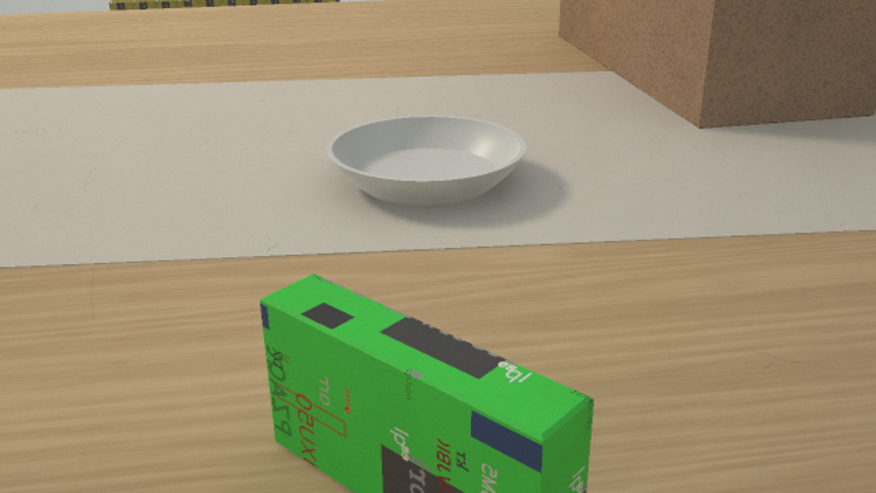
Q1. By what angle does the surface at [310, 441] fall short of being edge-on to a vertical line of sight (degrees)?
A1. About 0 degrees

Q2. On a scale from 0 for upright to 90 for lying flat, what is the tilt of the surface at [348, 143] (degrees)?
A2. About 34 degrees

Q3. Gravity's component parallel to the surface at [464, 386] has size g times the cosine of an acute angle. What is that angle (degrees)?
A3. About 89 degrees

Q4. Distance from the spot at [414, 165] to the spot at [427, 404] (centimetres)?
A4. About 21 cm

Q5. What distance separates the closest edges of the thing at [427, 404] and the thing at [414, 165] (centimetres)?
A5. About 12 cm

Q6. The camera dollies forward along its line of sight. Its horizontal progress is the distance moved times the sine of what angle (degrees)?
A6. About 64 degrees

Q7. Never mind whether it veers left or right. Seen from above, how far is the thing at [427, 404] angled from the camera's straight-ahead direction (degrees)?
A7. About 49 degrees

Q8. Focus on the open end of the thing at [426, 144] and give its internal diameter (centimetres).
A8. About 7 cm

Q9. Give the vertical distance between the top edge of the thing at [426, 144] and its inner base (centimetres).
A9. About 1 cm

